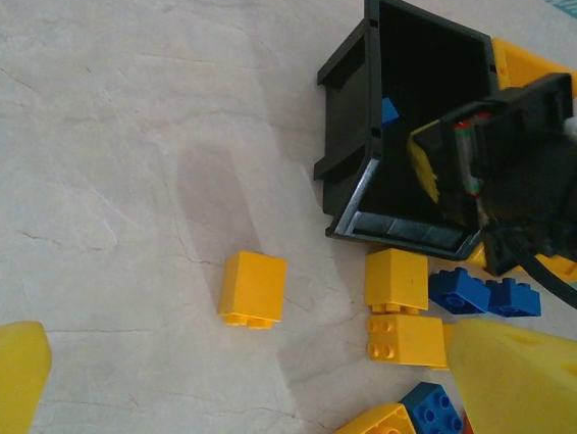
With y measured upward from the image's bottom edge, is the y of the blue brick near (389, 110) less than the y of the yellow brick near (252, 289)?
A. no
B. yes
A
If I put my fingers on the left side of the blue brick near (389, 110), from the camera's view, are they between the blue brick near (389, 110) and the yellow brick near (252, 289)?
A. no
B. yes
B
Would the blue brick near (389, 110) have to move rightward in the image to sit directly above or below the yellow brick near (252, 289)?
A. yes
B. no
B
